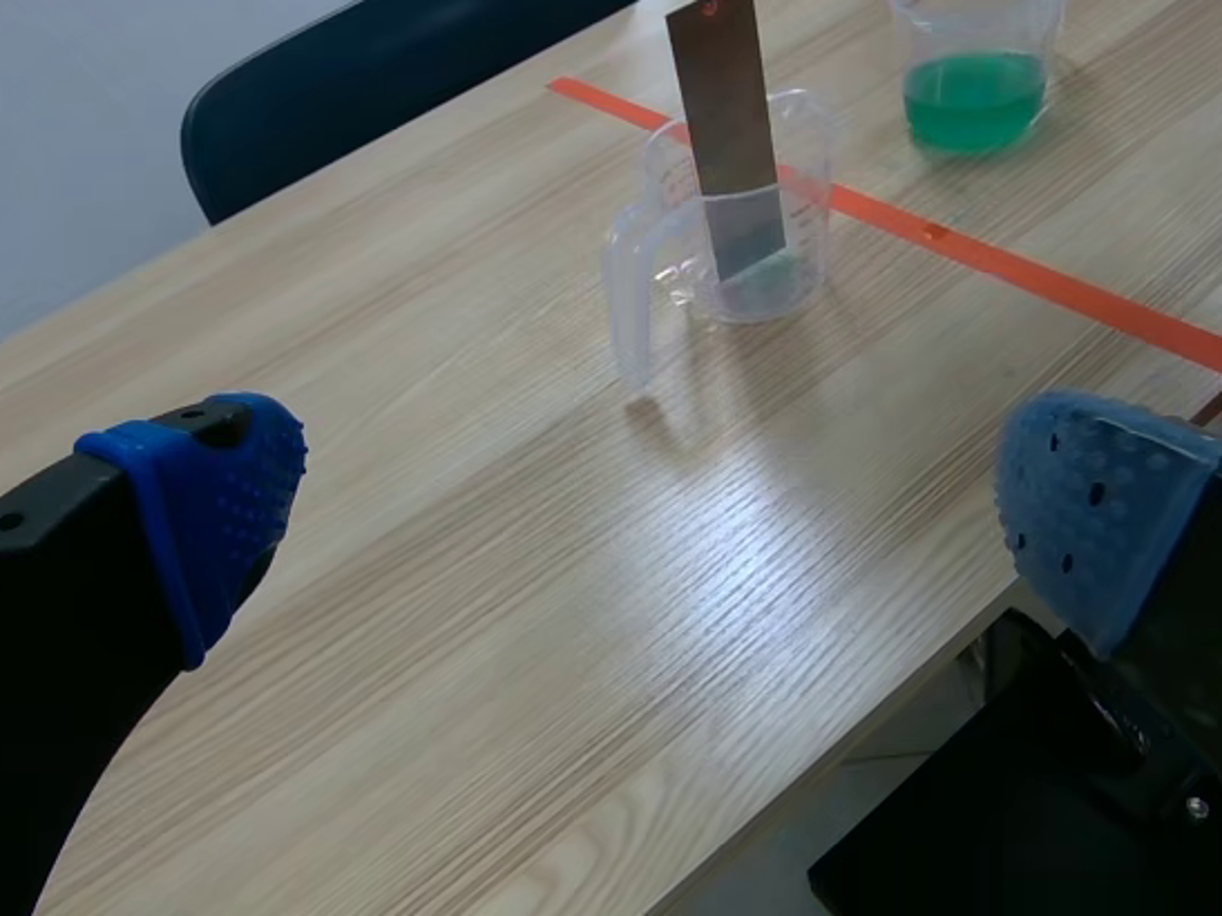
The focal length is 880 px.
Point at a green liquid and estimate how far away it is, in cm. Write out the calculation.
Position in the image: (972, 101)
Edges: (972, 53), (979, 151)
Size in pixels = √((979 − 972)² + (151 − 53)²) = 98 px
Physical size ≈ 5.6 cm
Depth = focal length × physical size / size in pixels = 880 × 5.6 / 98 = 50.3 cm
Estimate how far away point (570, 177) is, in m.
0.598
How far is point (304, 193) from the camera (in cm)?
68.3
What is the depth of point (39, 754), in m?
0.074
